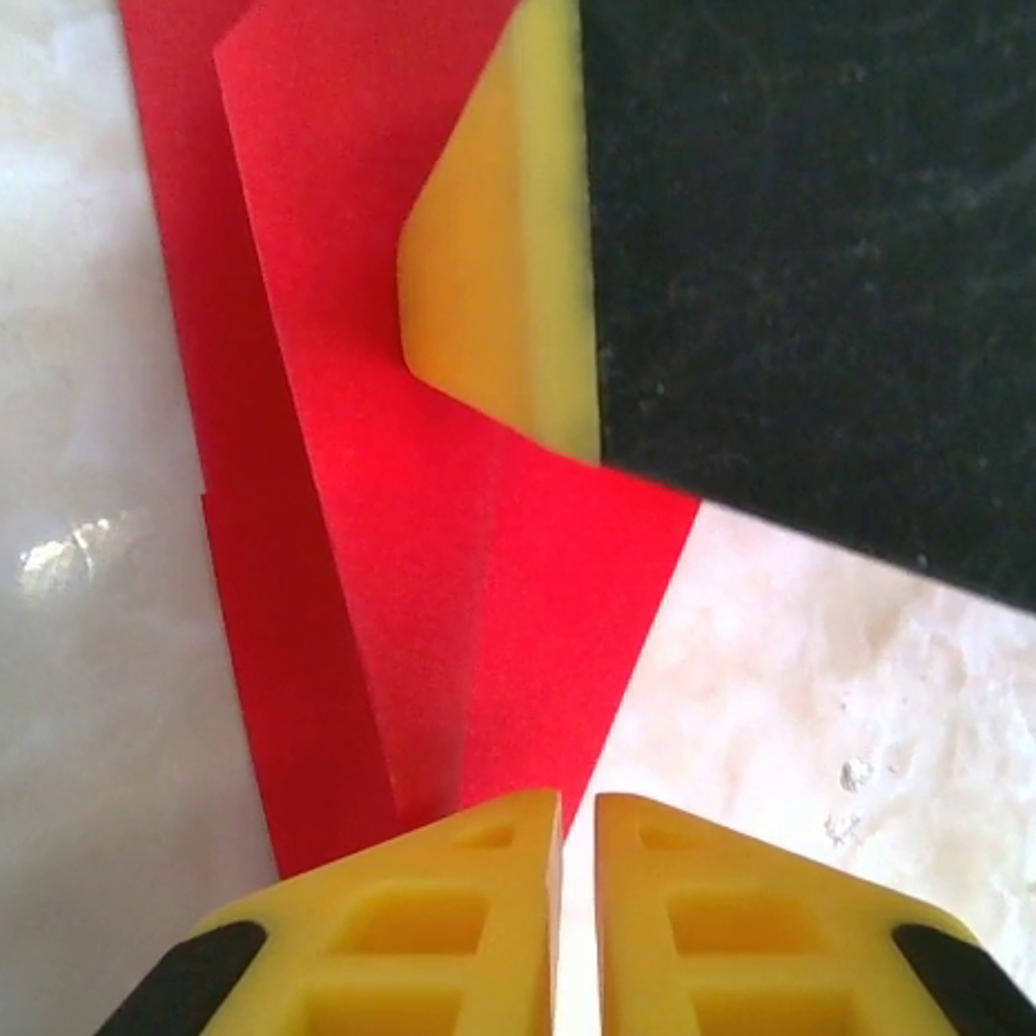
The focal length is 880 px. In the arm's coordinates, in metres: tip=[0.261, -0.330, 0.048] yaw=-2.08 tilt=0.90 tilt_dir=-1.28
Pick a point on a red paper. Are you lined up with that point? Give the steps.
Red paper: at (437, 671)
Spot straight below the gripper: (417, 791)
Gap right in the picture ~ -0.002 m
Gap up in the picture ~ 0.016 m
Picture right, in the arm's axes = (cos(yaw), sin(yaw)) = (cos(-2.08), sin(-2.08)) = (-0.487, -0.873)
Picture up, in the arm's axes = (-sin(yaw), cos(yaw)) = (0.873, -0.487)
Move = gap right * picture right + gap up * picture up = -0.002 * (-0.487, -0.873) + 0.016 * (0.873, -0.487) = (0.015, -0.006) m
Goal = tip + move = (0.261, -0.330) + (0.015, -0.006) = (0.276, -0.336) m
Length of the move = sqrt(0.015**2 + (-0.006)**2) = 0.016 m
Lined up (within 0.02 m)? 0.016 < 0.02, so yes
